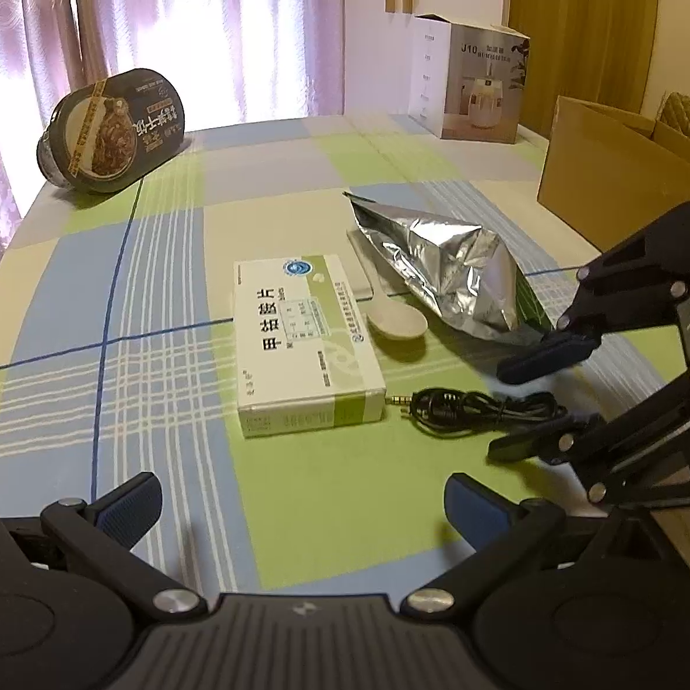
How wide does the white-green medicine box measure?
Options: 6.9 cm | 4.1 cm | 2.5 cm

6.9 cm

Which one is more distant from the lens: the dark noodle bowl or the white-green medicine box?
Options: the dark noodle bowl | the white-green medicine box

the dark noodle bowl

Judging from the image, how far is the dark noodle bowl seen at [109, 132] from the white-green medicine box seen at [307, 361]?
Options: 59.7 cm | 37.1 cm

37.1 cm

